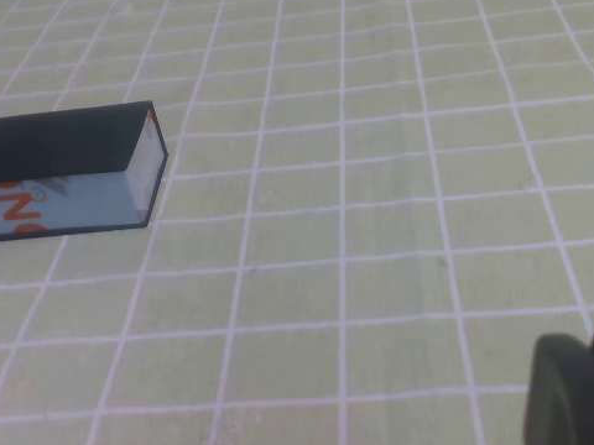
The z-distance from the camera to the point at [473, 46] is 0.513 m.
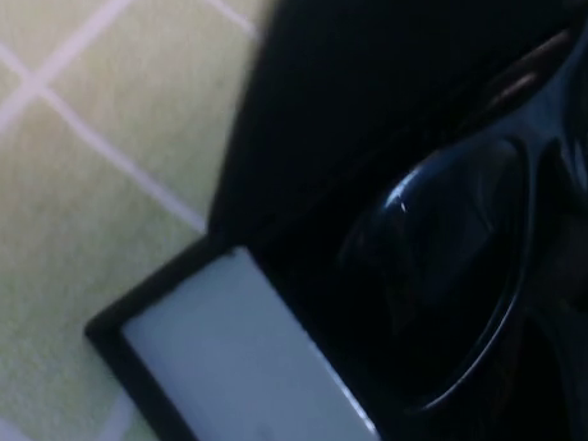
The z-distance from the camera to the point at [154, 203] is 0.126 m.
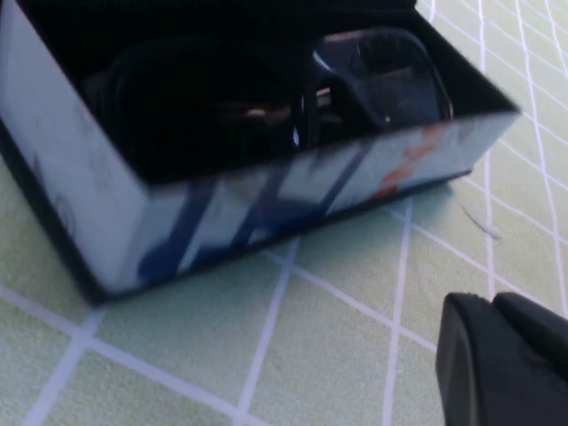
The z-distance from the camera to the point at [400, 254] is 0.207 m.
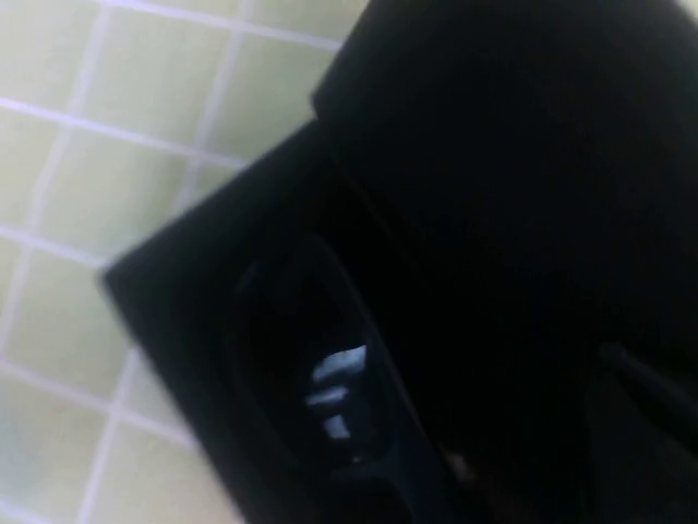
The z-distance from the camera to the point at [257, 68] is 0.220 m.
